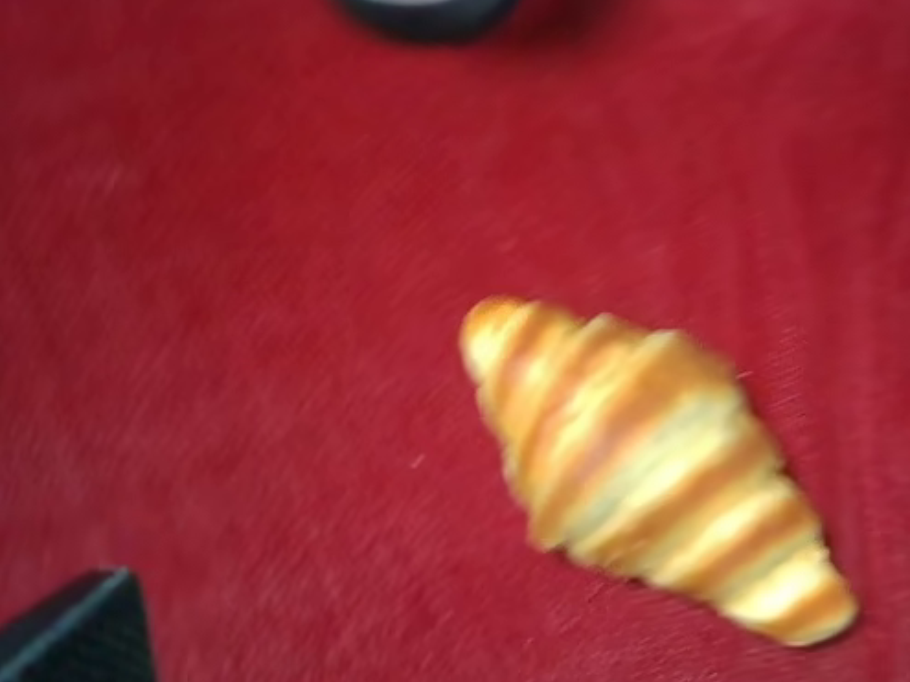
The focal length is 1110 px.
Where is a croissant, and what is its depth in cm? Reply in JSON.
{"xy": [640, 464], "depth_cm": 33.7}
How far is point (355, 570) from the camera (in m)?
0.368
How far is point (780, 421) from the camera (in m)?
0.393
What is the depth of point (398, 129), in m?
0.416
